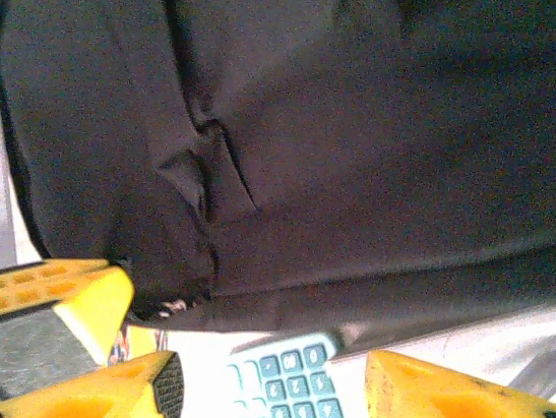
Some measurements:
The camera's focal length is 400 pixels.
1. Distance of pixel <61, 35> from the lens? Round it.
Pixel <61, 35> sits about 10 in away.
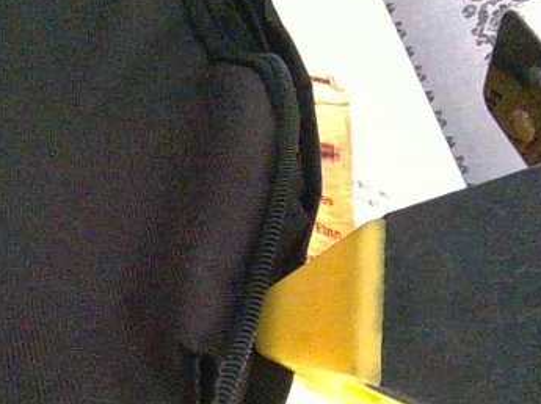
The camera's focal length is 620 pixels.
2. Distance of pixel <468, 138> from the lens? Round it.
Pixel <468, 138> sits about 29 in away.
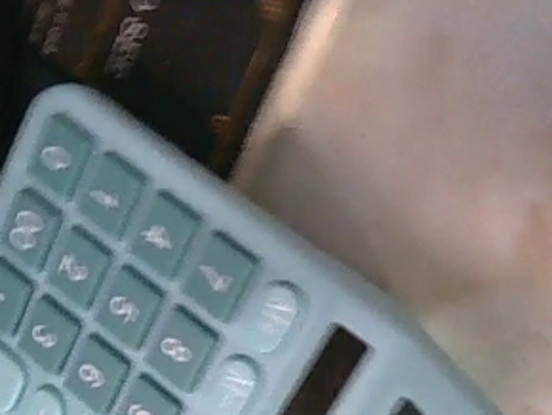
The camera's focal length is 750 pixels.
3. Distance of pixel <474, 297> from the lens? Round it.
Pixel <474, 297> sits about 7 in away.
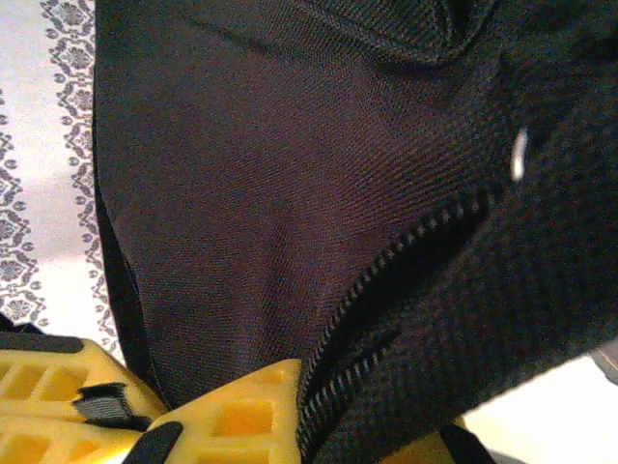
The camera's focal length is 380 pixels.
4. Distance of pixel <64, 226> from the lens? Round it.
Pixel <64, 226> sits about 23 in away.
